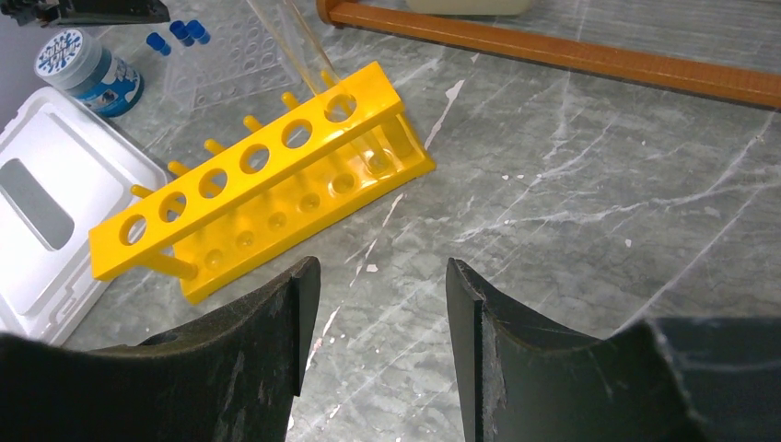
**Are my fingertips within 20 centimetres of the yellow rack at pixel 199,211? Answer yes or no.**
Yes.

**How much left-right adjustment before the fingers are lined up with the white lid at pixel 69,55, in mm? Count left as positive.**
322

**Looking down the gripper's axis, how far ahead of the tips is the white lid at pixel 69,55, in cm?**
29.5

